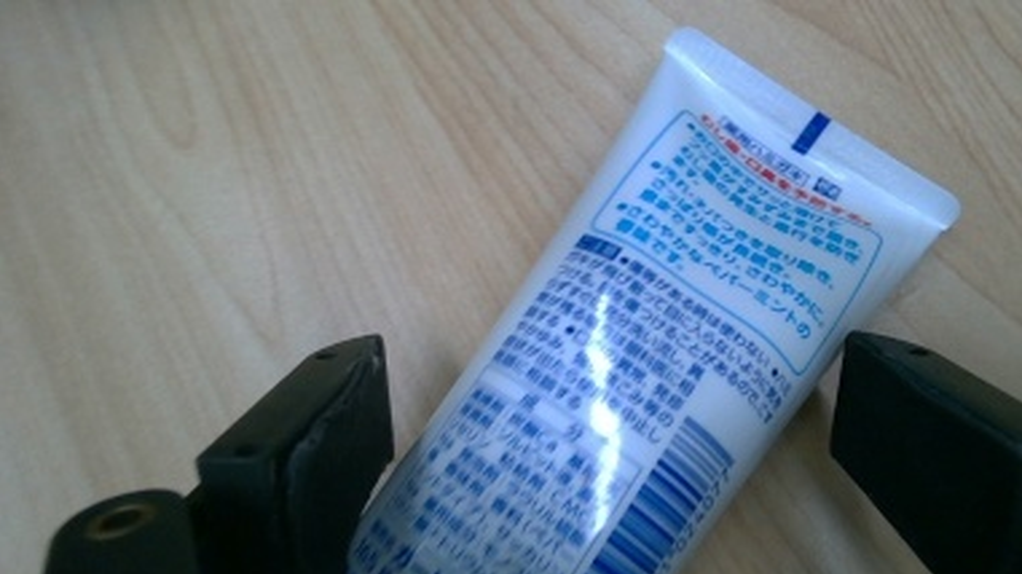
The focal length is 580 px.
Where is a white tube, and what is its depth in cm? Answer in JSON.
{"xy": [639, 403], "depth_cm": 8.0}
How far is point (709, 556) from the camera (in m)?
0.103
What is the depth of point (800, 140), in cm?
10.3
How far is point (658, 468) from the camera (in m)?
0.078
